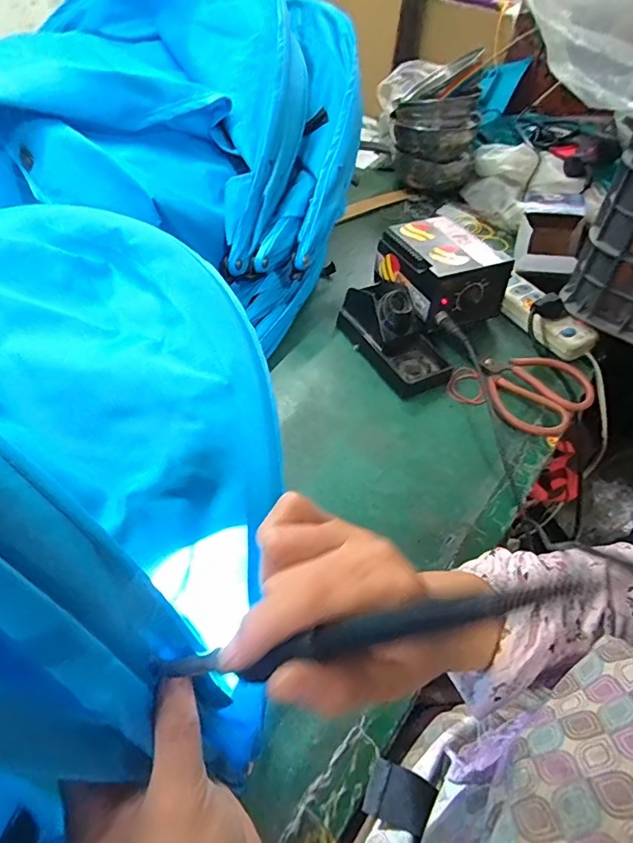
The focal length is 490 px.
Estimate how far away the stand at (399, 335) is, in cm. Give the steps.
Opposite edges: (350, 288), (415, 396)
Physical span ≈ 15.0 cm
Span in the image = √((415 − 350)² + (396 − 288)²) = 126 px
Depth = focal length × physical span ÷ span in the image = 490 × 15.0 ÷ 126 = 58.3 cm
